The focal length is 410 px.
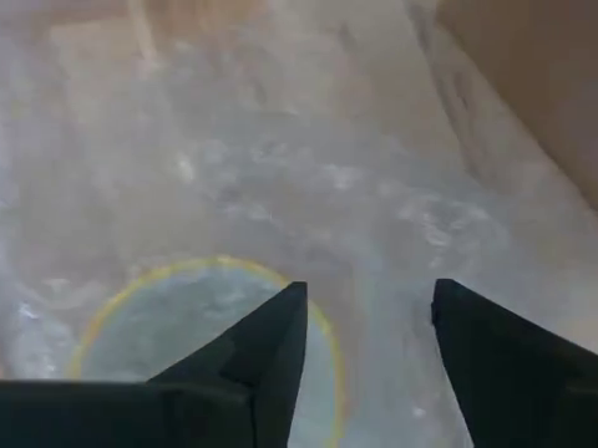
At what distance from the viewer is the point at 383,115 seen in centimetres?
26.7

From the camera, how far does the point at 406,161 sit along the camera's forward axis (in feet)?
0.87

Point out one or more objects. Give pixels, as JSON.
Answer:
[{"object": "mug", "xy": [187, 329]}]

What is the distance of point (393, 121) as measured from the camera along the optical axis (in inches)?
10.54

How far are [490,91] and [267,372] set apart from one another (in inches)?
11.48

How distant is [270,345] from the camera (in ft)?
0.23

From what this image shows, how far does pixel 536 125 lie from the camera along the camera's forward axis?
284mm

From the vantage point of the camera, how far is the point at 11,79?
23.2 cm

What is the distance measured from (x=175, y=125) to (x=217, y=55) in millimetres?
52

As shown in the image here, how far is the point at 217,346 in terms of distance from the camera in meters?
0.07

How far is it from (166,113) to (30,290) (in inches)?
4.72

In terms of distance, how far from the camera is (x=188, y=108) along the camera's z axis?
0.807ft

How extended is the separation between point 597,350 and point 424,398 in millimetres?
141

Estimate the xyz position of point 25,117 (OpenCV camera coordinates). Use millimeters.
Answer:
(-148, -58, 231)

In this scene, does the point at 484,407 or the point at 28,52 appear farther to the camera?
the point at 28,52

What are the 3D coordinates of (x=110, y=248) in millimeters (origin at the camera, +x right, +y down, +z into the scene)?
(-103, 13, 231)

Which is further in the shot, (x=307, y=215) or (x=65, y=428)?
(x=307, y=215)

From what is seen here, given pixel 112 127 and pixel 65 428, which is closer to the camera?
pixel 65 428
